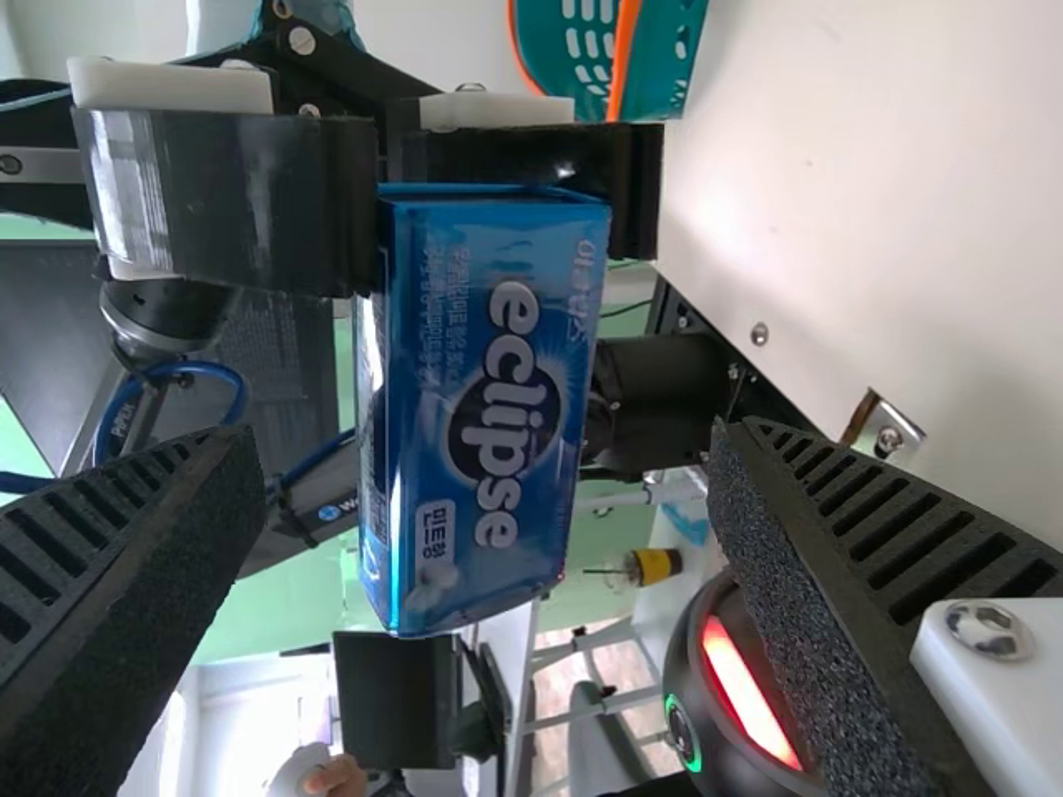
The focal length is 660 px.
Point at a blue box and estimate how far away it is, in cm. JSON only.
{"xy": [477, 324], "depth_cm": 9.8}
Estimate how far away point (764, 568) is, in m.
0.090
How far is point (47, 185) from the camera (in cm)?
14.8
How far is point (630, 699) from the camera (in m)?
1.433
